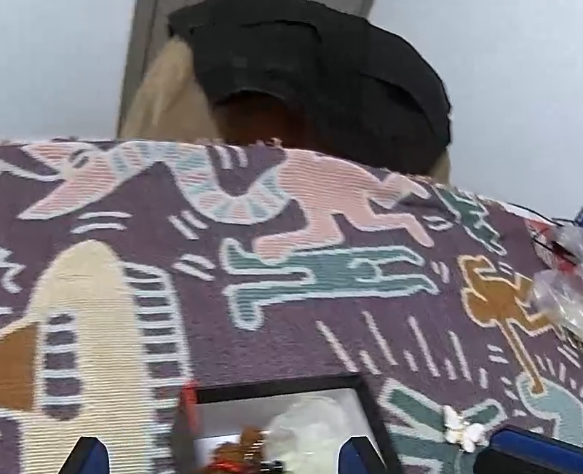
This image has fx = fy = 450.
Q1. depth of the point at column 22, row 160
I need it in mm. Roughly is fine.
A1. 356 millimetres

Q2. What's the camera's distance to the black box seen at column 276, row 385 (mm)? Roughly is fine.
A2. 218 millimetres

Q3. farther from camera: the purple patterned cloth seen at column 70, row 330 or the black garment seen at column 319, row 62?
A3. the black garment

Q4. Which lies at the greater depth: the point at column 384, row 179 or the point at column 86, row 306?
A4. the point at column 384, row 179

